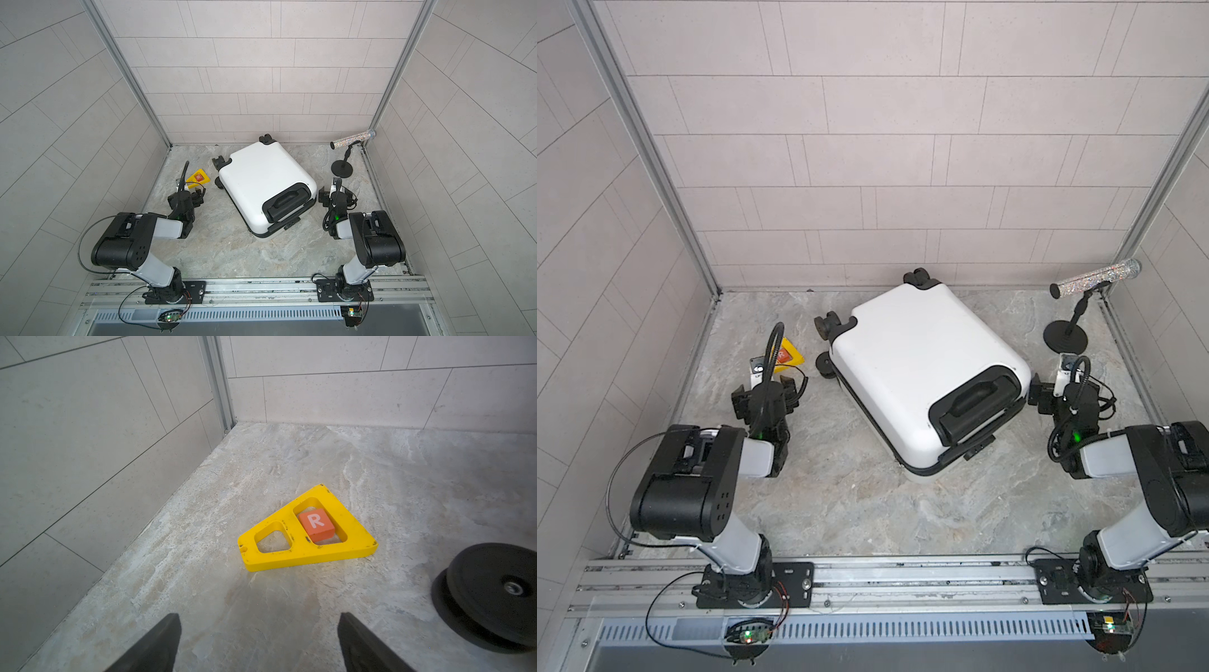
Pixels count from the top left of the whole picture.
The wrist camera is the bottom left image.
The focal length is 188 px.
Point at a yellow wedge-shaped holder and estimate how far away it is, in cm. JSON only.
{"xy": [308, 551], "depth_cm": 18.0}
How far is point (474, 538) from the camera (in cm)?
18.0
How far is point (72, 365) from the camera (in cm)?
19.5
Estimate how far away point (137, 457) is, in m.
0.27
